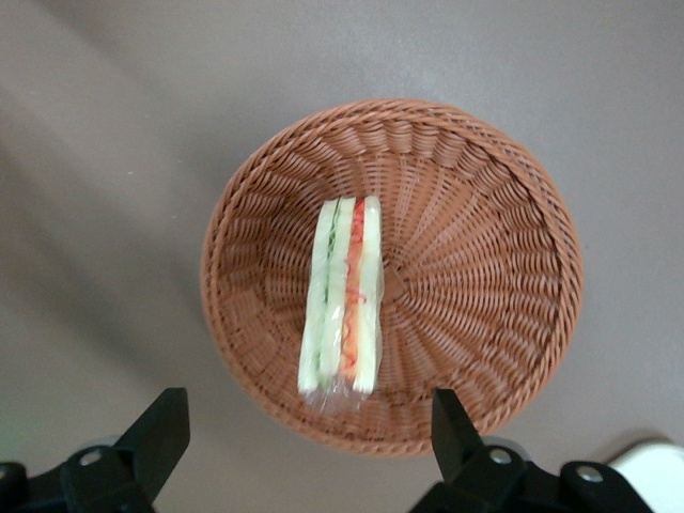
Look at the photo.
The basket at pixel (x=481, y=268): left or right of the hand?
Right, judging by the image.

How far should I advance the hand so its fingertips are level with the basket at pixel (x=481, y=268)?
7.5 in in the pointing direction.

